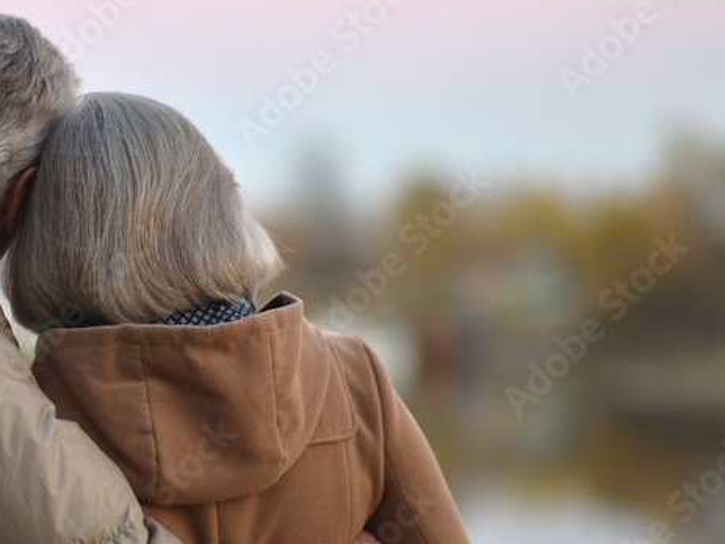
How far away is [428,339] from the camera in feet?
60.1

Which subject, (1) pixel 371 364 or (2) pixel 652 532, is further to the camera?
(2) pixel 652 532

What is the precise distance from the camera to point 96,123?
3.84 ft

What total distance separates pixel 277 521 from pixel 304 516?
28 millimetres

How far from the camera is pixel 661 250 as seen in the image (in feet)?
64.5

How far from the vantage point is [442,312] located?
58.1ft

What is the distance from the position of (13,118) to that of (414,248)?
62.1 feet

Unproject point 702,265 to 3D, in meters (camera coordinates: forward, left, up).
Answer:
(17.60, -4.61, 0.08)

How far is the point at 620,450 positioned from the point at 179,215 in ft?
46.6

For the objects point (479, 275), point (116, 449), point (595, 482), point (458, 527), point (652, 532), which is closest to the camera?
point (116, 449)

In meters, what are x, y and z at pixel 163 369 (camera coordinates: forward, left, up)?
(1.10, 0.18, -0.09)

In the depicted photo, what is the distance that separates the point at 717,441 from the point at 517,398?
7435 mm

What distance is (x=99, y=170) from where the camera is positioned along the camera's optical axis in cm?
114

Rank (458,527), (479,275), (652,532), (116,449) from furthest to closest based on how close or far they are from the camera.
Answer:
(479,275), (652,532), (458,527), (116,449)

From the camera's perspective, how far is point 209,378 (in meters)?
1.10

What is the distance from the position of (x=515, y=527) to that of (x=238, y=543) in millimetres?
7615

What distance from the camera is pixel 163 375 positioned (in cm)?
110

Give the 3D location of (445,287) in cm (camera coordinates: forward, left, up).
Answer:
(1802, -117, -23)

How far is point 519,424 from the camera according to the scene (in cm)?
1947

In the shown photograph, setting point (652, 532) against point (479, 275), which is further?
point (479, 275)

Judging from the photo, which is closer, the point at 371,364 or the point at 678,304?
the point at 371,364

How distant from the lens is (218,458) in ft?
3.69

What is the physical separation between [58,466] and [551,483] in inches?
419
